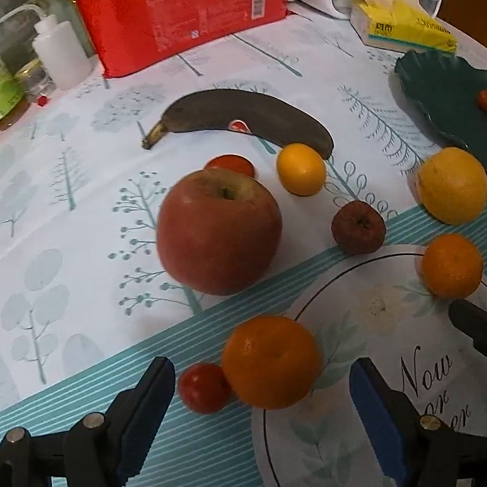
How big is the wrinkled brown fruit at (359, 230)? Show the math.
Actual size ~ 3.1 cm
Opposite edges: (339, 210), (378, 249)
Apparent size = sqrt((378 - 339)**2 + (249 - 210)**2) = 55 px
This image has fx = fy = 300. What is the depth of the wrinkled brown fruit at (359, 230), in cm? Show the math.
Depth = focal length * actual size / apparent size = 300 * 3.1 / 55 = 16.9 cm
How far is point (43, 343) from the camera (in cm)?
16.8
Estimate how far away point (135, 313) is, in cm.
17.1
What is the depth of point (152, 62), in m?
0.269
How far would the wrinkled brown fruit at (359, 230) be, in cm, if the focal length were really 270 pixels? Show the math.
Depth = focal length * actual size / apparent size = 270 * 3.1 / 55 = 15.2 cm
